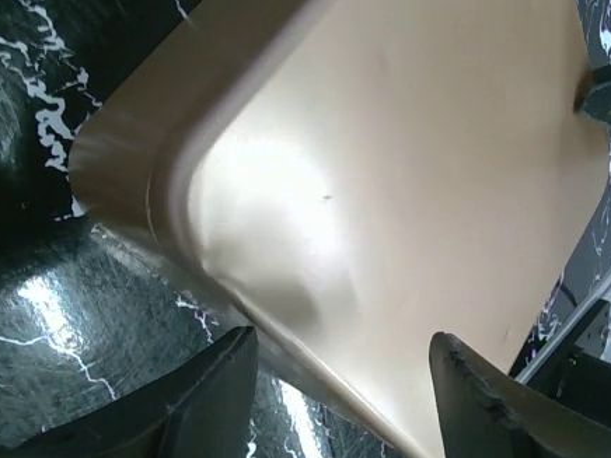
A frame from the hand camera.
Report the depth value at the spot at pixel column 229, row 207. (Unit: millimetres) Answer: 129 millimetres
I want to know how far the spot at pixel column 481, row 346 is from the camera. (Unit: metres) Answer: 0.215 metres
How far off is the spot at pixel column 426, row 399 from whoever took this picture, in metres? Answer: 0.193 metres
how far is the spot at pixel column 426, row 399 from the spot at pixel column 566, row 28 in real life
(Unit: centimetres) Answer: 15.8 centimetres
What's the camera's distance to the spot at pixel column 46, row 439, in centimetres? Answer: 7.3 centimetres
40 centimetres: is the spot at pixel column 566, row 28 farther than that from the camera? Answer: No
